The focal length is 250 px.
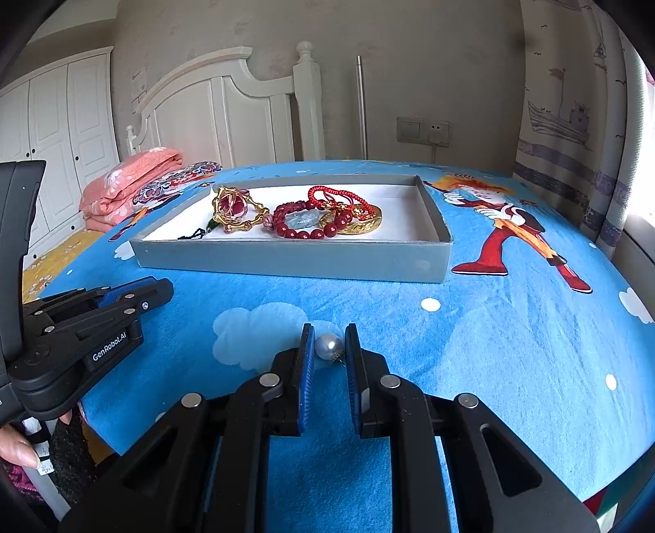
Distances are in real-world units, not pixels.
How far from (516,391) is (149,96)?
5.948 ft

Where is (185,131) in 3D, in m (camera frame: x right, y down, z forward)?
(-0.757, -0.732, 1.018)

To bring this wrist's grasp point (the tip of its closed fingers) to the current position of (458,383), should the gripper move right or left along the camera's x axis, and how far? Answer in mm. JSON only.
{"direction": "right", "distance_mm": 62}

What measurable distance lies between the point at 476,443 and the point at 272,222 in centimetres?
22.8

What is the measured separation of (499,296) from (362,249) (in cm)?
10.5

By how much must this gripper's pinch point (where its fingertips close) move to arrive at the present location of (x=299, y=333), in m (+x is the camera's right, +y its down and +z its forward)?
(-0.018, -0.001, 0.012)

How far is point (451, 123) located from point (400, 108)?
0.578ft

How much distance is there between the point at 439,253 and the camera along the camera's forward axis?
152 mm

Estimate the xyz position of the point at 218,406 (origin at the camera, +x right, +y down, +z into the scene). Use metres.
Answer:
(-0.036, 0.044, 0.068)

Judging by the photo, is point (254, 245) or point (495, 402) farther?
point (254, 245)

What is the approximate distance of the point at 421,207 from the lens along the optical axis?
0.25 meters

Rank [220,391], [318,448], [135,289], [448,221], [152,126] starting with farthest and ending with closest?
[152,126]
[448,221]
[135,289]
[220,391]
[318,448]

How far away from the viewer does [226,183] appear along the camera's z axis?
33.6 centimetres

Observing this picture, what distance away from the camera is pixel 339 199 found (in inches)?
11.46

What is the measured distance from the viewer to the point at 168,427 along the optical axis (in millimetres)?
49

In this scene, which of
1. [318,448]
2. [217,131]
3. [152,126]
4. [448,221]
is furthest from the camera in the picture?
[152,126]

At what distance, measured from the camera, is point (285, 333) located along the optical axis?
0.14 m

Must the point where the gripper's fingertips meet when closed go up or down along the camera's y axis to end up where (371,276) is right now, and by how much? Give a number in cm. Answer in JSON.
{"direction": "up", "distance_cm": 3.3}

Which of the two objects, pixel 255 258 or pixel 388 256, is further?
pixel 255 258

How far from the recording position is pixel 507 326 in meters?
0.13

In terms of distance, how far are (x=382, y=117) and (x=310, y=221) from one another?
0.71 meters

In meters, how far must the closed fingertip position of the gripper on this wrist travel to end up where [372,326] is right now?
0.03

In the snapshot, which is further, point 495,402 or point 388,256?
point 388,256

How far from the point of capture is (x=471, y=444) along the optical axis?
0.05 m

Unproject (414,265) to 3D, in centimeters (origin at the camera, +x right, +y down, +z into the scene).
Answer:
(5.6, -0.4, 16.1)

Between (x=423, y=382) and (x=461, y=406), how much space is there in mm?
50

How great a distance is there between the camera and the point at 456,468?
48 millimetres
